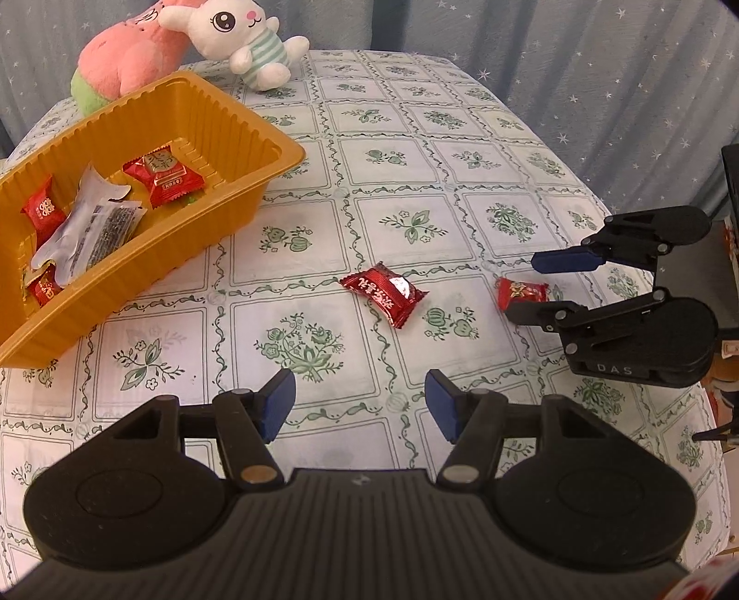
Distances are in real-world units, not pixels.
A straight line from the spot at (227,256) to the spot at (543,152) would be 38.5cm long.
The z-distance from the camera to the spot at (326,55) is 48.8cm.
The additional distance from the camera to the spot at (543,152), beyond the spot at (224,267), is 13.8cm.
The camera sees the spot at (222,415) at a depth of 8.2cm.
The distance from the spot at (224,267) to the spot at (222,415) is 16.6cm.
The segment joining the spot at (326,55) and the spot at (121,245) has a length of 47.9cm.
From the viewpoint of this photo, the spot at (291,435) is 17.5cm away.
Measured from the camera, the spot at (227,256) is 23.4cm away.
